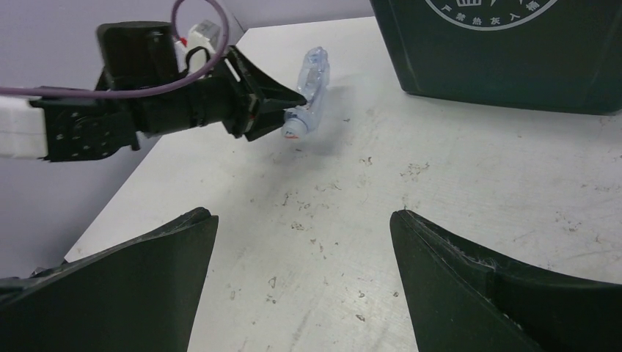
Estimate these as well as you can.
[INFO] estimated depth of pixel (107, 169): 699 millimeters
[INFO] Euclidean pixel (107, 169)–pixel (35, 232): 176 millimeters
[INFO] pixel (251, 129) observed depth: 423 millimeters
